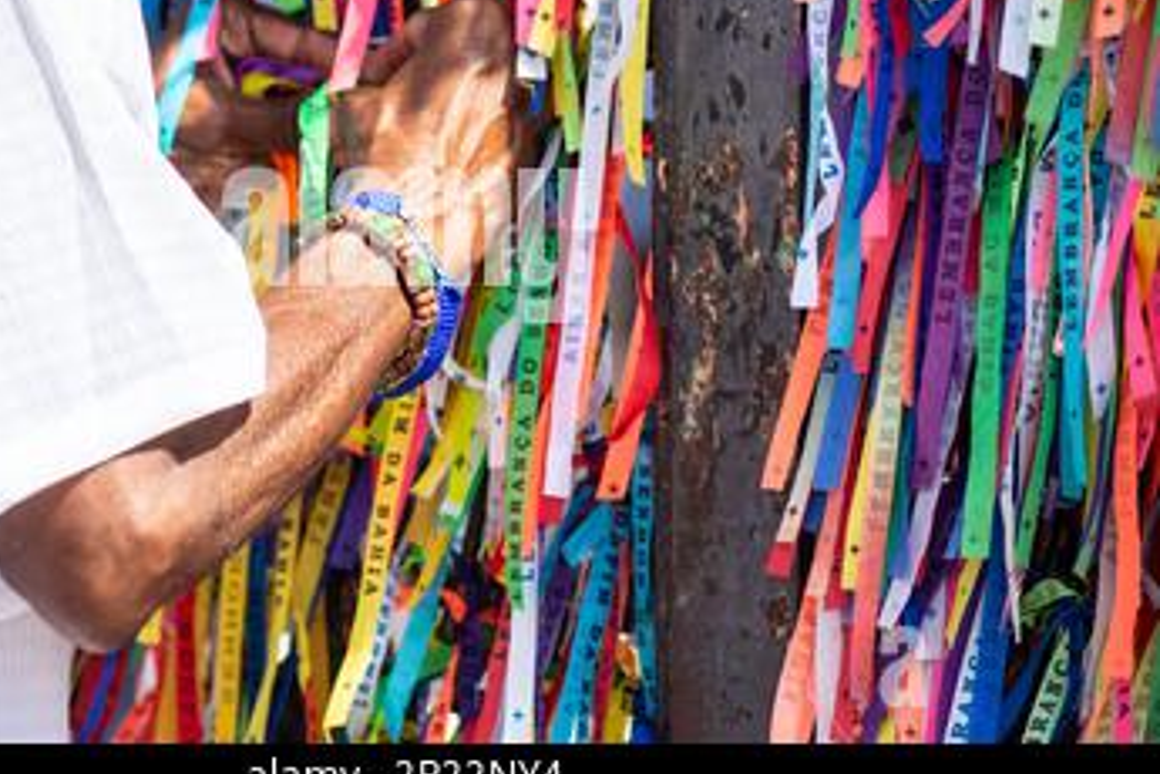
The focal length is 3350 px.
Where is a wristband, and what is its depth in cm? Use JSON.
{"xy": [415, 284], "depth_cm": 131.4}
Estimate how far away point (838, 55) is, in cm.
141.6
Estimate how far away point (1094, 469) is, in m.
1.417
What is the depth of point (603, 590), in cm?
153.4
